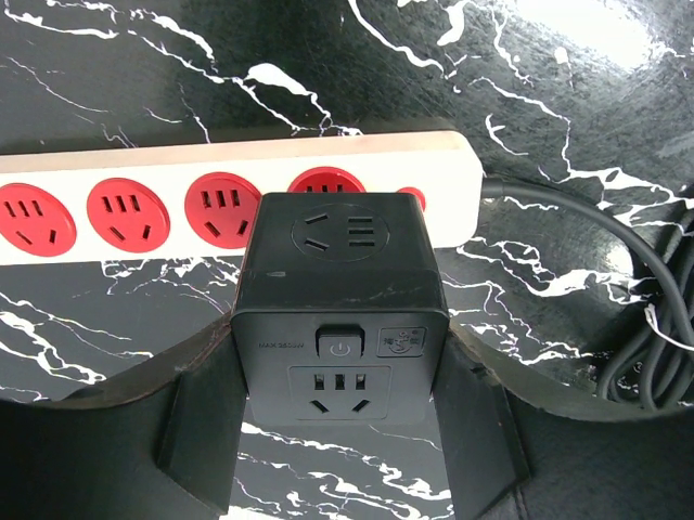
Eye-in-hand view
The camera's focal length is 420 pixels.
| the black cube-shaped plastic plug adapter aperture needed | 0.057 m |
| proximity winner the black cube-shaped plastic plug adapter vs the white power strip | the black cube-shaped plastic plug adapter |
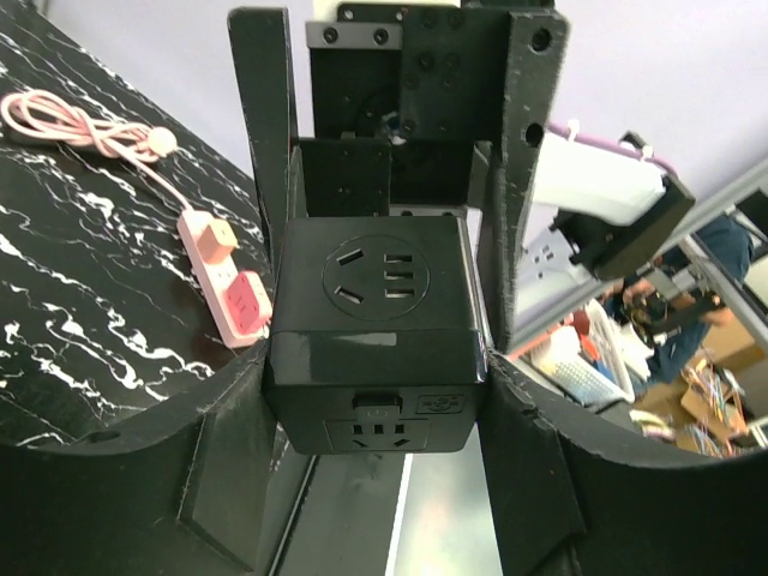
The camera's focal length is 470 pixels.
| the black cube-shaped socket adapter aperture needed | 0.055 m |
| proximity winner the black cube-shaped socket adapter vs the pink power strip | the black cube-shaped socket adapter |
